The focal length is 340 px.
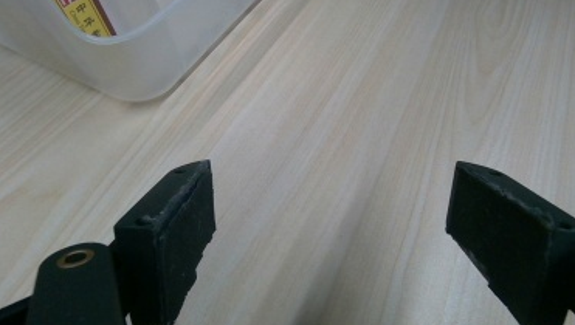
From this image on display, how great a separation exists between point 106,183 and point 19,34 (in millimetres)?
86

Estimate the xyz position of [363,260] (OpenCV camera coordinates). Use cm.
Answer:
(3.4, 4.4, 14.8)

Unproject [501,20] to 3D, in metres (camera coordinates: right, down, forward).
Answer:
(0.153, -0.102, 0.232)

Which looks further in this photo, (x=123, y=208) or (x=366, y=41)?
(x=366, y=41)

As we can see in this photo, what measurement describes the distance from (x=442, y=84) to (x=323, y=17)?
0.304 ft

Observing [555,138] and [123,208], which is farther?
[555,138]

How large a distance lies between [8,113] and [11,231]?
0.072m

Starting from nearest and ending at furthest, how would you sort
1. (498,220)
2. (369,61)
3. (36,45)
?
1. (498,220)
2. (36,45)
3. (369,61)

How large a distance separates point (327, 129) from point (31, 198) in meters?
0.148

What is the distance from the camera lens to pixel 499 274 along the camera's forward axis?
2.98 inches

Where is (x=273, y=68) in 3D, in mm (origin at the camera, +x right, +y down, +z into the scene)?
(-8, -57, 206)

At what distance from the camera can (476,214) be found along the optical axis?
82 mm

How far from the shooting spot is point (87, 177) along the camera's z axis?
168 millimetres

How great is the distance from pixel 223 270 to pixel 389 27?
0.618 ft

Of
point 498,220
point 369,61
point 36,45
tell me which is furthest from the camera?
point 369,61

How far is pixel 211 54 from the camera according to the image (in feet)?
0.693

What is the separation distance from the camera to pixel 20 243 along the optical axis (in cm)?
15.2

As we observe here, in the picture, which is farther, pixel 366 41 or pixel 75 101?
pixel 366 41

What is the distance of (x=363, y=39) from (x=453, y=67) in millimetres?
60

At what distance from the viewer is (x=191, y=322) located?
13.6cm

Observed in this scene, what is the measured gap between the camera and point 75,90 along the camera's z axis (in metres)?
0.196

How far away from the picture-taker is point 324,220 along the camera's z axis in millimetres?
157

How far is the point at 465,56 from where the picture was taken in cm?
21.3
